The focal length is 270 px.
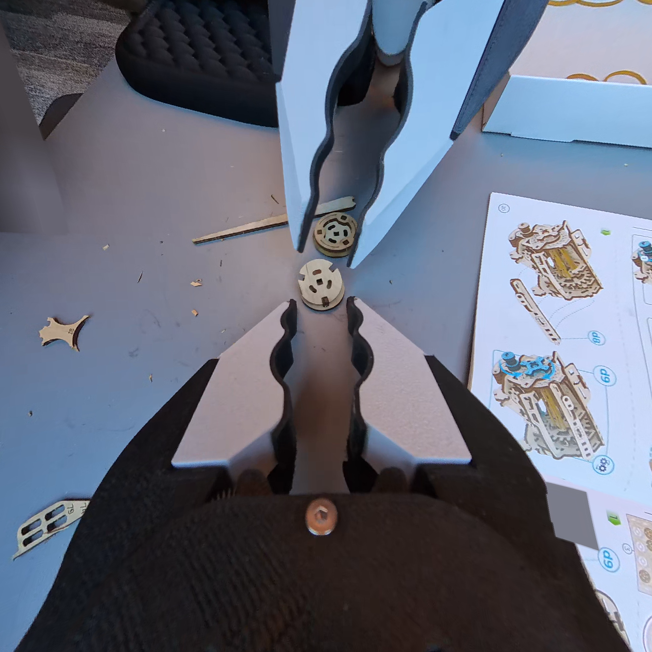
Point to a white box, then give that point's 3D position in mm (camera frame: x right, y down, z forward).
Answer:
(571,106), at (145, -129, 161)

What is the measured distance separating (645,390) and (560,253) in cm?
7.9

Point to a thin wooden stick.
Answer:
(254,225)

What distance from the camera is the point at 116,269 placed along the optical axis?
170 millimetres

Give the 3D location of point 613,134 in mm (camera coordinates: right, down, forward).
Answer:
(179, -119, 170)

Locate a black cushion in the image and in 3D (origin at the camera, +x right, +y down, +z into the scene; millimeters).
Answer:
[197, 60], at (-91, -190, 195)

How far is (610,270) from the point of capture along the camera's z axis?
0.15 meters

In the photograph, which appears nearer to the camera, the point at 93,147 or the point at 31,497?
the point at 31,497

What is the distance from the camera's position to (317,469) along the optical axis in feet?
0.43

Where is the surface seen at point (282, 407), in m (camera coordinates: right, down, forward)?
(-0.012, 0.023, 0.076)

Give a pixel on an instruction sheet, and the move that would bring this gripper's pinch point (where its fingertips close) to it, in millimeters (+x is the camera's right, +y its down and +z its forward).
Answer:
(564, 335), offset (125, 18, -12)

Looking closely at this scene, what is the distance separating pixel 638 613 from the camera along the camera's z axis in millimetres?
107

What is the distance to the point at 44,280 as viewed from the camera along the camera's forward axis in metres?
0.17

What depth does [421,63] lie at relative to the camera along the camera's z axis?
98mm

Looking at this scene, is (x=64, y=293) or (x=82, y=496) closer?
(x=82, y=496)

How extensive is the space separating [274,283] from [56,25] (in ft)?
8.02

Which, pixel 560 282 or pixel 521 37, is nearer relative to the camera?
pixel 521 37

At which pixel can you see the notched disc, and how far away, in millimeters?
(321,289), 148 millimeters

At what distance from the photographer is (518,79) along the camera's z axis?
0.507 feet

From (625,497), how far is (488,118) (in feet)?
0.72

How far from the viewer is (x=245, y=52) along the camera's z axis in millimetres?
196

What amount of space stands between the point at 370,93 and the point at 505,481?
0.25 meters

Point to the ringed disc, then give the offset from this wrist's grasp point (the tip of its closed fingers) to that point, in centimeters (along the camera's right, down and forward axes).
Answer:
[335, 234], offset (0.7, -4.2, 1.3)
